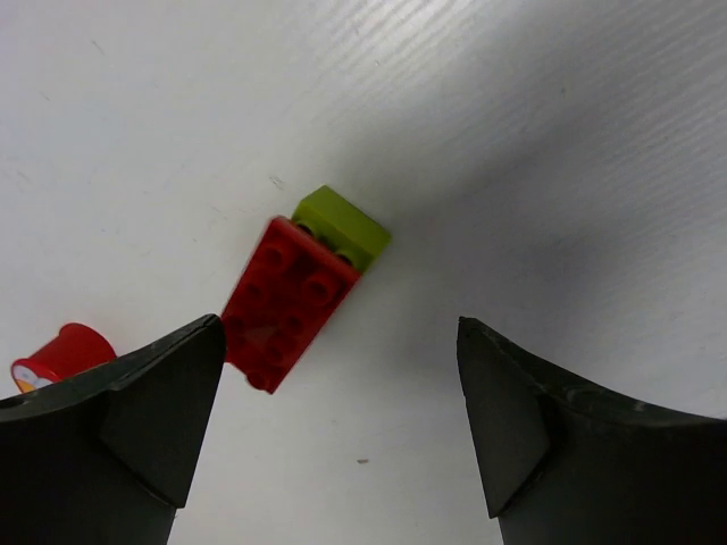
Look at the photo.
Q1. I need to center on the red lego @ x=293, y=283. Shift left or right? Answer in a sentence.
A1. In the photo, the red lego @ x=293, y=283 is found to the left of the gripper.

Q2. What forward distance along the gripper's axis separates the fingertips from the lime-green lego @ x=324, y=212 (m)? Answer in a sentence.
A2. Measured along the approach axis, the fingertips are short of the lime-green lego @ x=324, y=212 by 0.027 m.

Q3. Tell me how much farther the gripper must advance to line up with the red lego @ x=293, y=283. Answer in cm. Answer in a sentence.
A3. The forward distance from the fingertips along the approach axis to the red lego @ x=293, y=283 is 0.8 cm.

